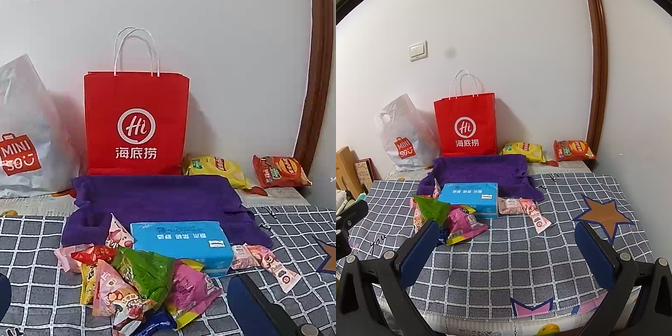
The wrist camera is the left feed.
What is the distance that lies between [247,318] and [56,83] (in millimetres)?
649

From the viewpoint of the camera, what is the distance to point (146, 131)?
0.59 meters

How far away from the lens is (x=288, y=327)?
0.07 meters

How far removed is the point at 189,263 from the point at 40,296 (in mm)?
225

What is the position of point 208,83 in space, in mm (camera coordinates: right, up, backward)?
(118, 232, -689)

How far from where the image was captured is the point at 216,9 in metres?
0.60

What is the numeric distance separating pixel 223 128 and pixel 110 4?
18.07 inches

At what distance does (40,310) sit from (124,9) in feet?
2.15

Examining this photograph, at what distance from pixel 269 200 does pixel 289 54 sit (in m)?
0.46

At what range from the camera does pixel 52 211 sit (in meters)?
0.50

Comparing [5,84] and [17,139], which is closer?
[5,84]

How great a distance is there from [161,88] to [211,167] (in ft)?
0.84

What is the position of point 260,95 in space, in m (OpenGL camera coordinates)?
(0.286, 0.222, -0.738)

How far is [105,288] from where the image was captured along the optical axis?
281 mm

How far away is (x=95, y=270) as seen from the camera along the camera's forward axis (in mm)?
331

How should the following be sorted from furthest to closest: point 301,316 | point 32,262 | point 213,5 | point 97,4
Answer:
point 213,5 → point 97,4 → point 32,262 → point 301,316

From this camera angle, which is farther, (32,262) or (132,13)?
(132,13)

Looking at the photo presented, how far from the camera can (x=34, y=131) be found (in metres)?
0.48

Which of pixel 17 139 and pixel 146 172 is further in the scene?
pixel 146 172

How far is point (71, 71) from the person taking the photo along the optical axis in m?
0.59

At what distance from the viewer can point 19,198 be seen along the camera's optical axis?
0.53m

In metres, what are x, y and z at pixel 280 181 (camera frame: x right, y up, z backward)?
(0.338, -0.033, -0.731)

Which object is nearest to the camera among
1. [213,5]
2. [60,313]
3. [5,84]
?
[60,313]
